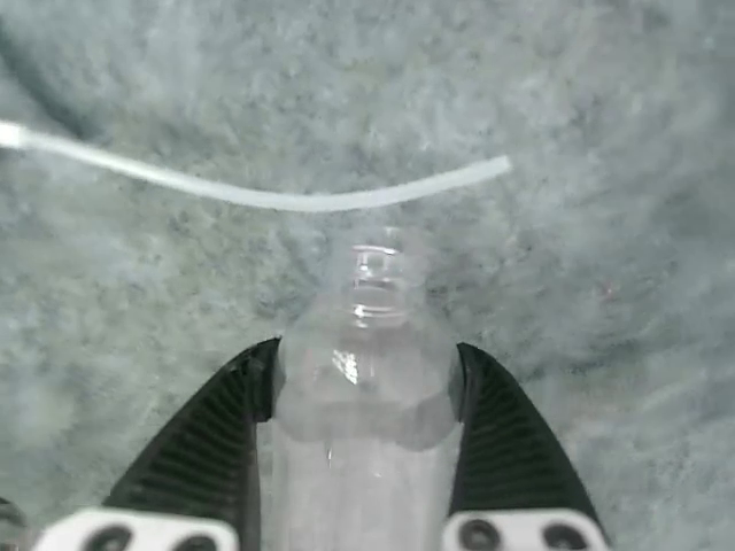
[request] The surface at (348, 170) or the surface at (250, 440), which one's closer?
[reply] the surface at (250, 440)
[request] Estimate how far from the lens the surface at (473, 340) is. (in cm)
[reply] 14.3 centimeters
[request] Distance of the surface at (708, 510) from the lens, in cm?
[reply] 16.8 centimeters
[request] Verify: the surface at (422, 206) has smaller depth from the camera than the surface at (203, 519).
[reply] no
